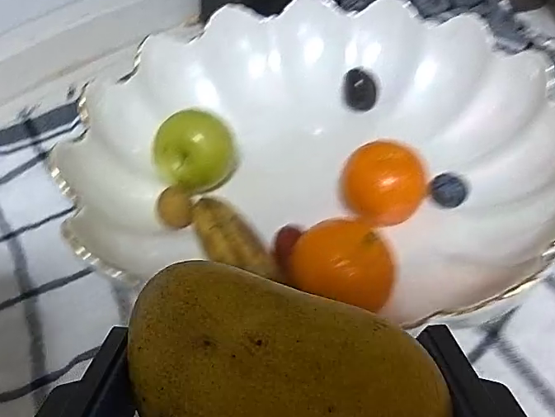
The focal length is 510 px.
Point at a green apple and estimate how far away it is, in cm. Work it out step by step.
Location: (195, 154)
Edge pixels: (158, 131), (232, 170)
Apparent span = √((232 - 158)² + (170 - 131)²) = 84 px
Real span ≈ 4.9 cm
Depth = focal length · real span / apparent span = 510 · 4.9 / 84 = 29.8 cm
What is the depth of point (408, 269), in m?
0.251
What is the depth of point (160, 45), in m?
0.330
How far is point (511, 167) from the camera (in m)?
0.274
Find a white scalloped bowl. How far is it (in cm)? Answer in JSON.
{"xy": [478, 110], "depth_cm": 31.2}
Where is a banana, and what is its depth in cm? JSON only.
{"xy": [227, 236], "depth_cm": 23.8}
